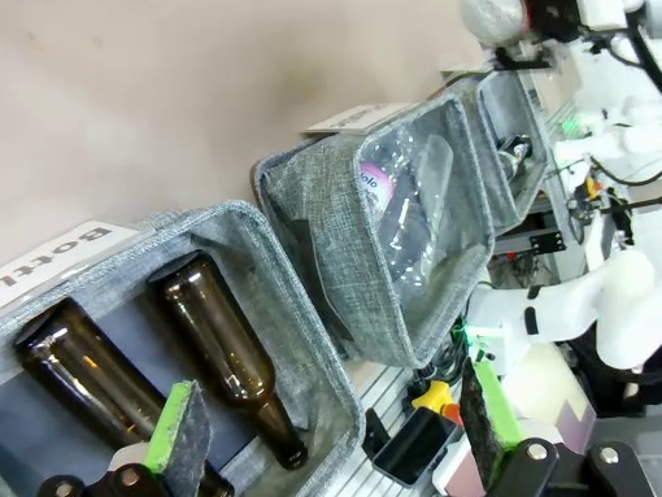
Which one is farther, camera-wise: point (22, 104) or point (271, 208)?

Point (271, 208).

Of the two, point (255, 370) and point (587, 125), which one is farther back?

Point (587, 125).

Tell which is farther away: point (147, 393) or point (549, 77).

Point (549, 77).

Can you tell how far point (619, 319) is from the camera?

Roughly 67.2 cm.

Checking: how far is point (549, 77) from point (22, 104)?

Roughly 195.2 cm.

